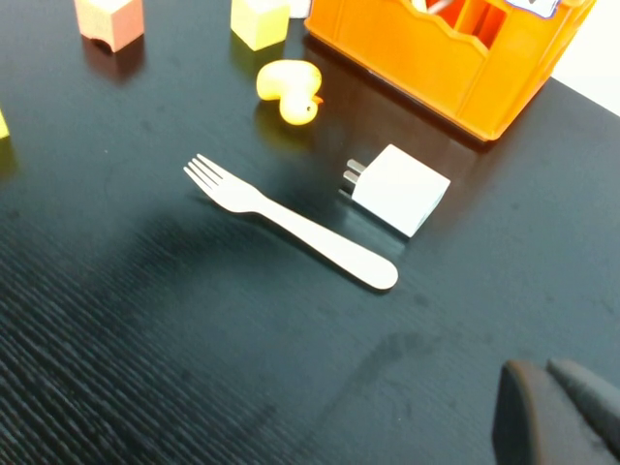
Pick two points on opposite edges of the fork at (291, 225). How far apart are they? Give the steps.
Actual size ≈ 16.8 cm
Edges: (186, 167), (395, 284)
Size in pixels = √((395 − 186)² + (284 − 167)²) = 240 px
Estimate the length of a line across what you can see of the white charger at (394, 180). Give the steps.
Actual size ≈ 4.9 cm
Edges: (372, 214), (410, 156)
Size in pixels = √((410 − 372)² + (214 − 156)²) = 69 px
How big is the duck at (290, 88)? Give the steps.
Actual size ≈ 4.6 cm
Edges: (290, 60), (290, 123)
Size in pixels = 123 − 60 = 63 px
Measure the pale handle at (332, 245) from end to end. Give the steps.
Actual size ≈ 10.6 cm
Edges: (261, 205), (395, 282)
Size in pixels = √((395 − 261)² + (282 − 205)²) = 155 px
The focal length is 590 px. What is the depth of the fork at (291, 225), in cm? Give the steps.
Depth = focal length × actual size ÷ size in pixels = 590 × 16.8 ÷ 240 = 41.3 cm
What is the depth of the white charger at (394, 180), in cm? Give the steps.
Depth = focal length × actual size ÷ size in pixels = 590 × 4.9 ÷ 69 = 41.9 cm
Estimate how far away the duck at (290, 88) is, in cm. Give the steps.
Depth = focal length × actual size ÷ size in pixels = 590 × 4.6 ÷ 63 = 43.1 cm
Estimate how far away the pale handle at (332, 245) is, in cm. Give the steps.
Depth = focal length × actual size ÷ size in pixels = 590 × 10.6 ÷ 155 = 40.3 cm
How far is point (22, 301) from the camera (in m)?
0.342
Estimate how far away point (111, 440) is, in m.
0.309
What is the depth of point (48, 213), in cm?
37.7
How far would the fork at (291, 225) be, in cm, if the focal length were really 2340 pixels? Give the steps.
Depth = focal length × actual size ÷ size in pixels = 2340 × 16.8 ÷ 240 = 163.8 cm
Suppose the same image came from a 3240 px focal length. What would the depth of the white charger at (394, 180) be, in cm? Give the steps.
Depth = focal length × actual size ÷ size in pixels = 3240 × 4.9 ÷ 69 = 230.1 cm
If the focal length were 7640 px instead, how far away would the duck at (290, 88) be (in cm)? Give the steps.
Depth = focal length × actual size ÷ size in pixels = 7640 × 4.6 ÷ 63 = 557.8 cm
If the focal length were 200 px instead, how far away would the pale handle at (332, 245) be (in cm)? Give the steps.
Depth = focal length × actual size ÷ size in pixels = 200 × 10.6 ÷ 155 = 13.7 cm
